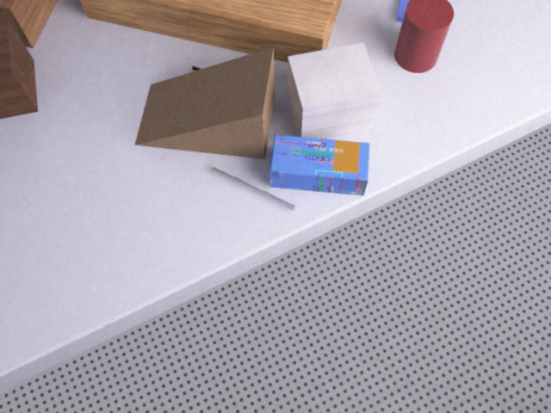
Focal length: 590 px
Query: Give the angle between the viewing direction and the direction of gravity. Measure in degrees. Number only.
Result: 24
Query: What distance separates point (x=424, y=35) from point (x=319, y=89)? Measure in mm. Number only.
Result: 84
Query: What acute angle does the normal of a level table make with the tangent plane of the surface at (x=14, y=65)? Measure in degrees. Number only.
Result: 1
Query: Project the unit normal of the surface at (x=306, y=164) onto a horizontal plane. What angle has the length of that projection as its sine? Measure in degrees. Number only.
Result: 0
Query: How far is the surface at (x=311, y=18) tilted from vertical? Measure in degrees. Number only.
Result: 90
